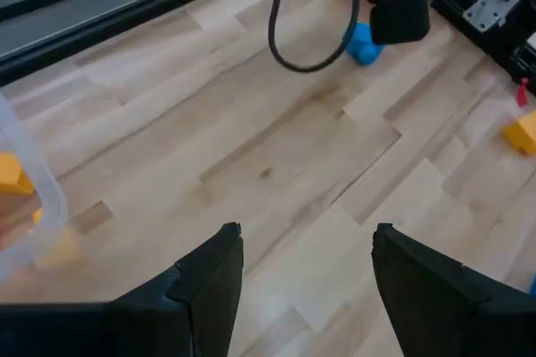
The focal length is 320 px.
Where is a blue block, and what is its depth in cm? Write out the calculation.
Pixel: (366, 51)
Endpoints: (353, 34), (376, 57)
Apparent size = √((376 − 353)² + (57 − 34)²) = 33 px
Actual size ≈ 4.9 cm
Distance from the camera = focal length × actual size ÷ apparent size = 320 × 4.9 ÷ 33 = 47.5 cm
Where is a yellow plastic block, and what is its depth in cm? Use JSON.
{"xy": [529, 134], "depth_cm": 48.2}
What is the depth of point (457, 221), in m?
0.433
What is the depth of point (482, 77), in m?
0.552
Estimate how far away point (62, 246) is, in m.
0.292
